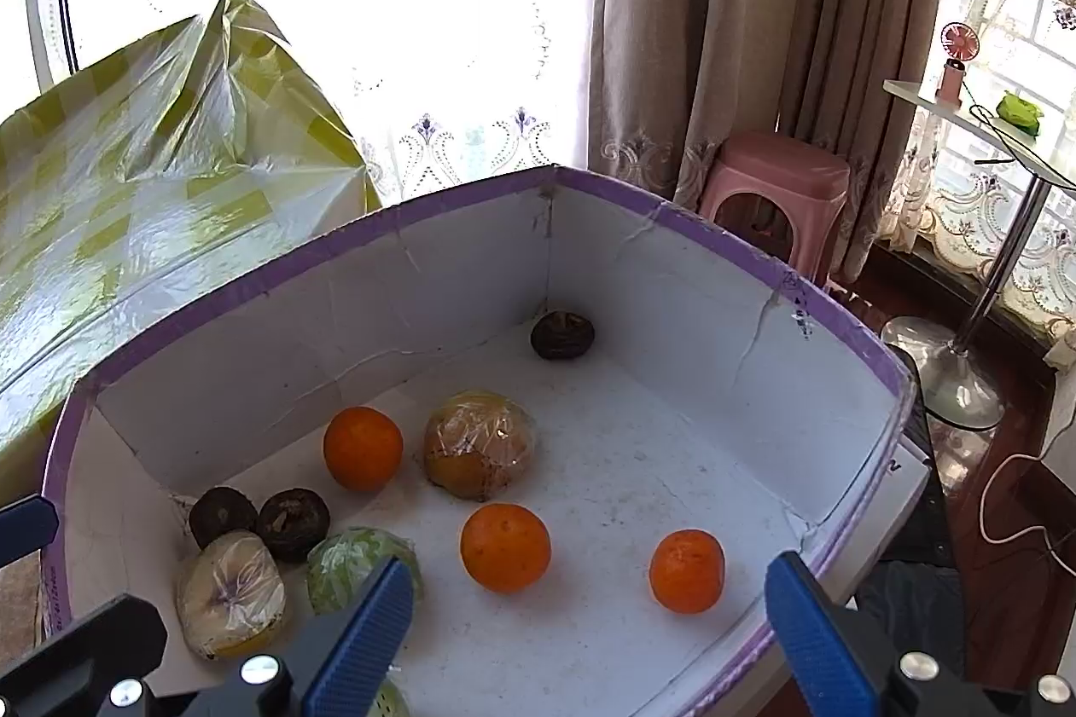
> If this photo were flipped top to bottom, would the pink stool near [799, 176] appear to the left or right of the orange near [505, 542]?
Right.
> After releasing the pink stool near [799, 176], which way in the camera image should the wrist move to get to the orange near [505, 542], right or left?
Left.
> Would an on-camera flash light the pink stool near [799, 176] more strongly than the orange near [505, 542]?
No.
